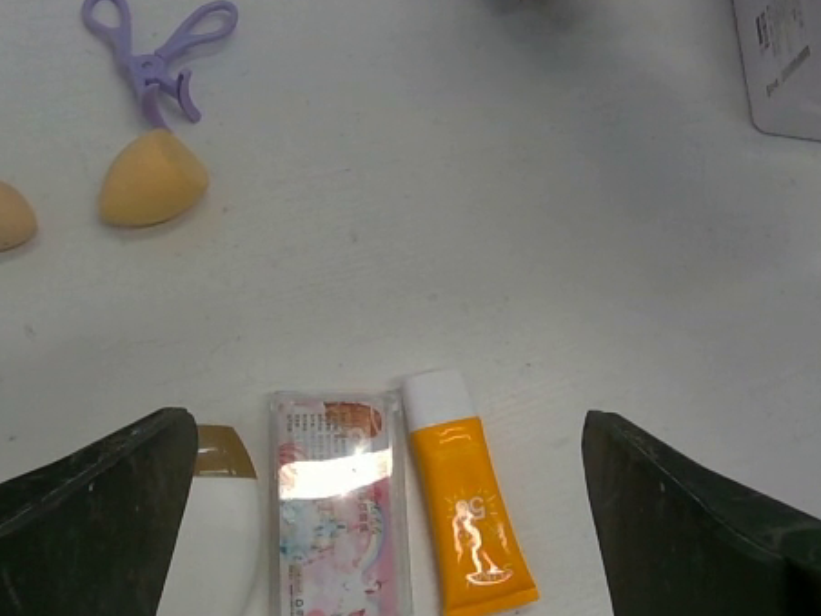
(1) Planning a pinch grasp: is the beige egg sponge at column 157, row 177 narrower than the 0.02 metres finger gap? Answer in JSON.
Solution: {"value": false}
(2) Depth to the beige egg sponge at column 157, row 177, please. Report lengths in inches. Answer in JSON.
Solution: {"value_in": 13.3}
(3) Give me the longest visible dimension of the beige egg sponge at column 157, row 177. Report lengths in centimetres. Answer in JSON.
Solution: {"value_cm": 5.4}
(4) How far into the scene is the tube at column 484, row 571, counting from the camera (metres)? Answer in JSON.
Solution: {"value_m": 0.327}
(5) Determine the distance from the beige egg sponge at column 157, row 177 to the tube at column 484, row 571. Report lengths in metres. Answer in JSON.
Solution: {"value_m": 0.240}
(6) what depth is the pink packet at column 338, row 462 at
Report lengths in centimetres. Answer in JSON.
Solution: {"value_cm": 33.3}
